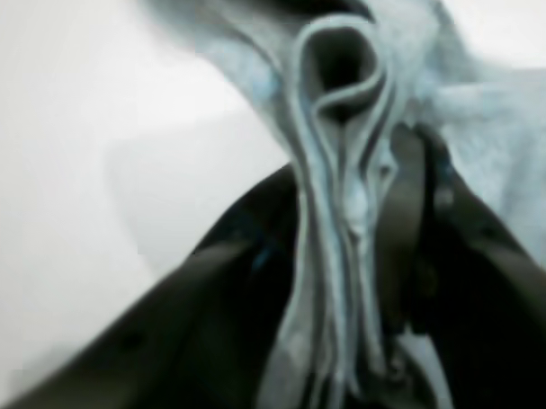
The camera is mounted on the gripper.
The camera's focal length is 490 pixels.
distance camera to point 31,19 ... 11 inches
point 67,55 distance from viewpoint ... 11 inches
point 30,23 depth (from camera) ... 11 inches
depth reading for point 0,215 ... 11 inches
